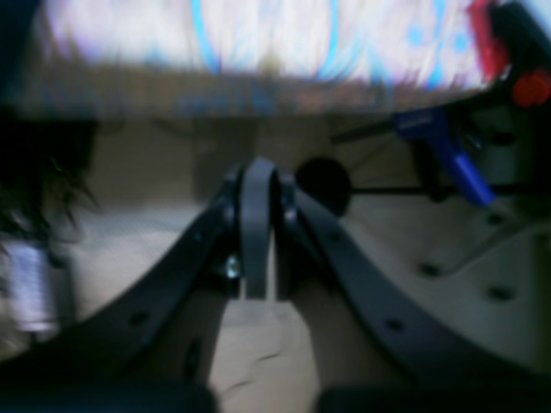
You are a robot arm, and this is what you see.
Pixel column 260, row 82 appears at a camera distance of 19.5 cm.
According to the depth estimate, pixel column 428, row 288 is 118.1 cm from the camera.
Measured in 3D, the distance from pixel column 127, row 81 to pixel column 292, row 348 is 99.9 cm.
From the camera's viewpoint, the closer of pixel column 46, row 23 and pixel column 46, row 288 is pixel column 46, row 23.
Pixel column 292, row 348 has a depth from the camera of 100.8 cm.
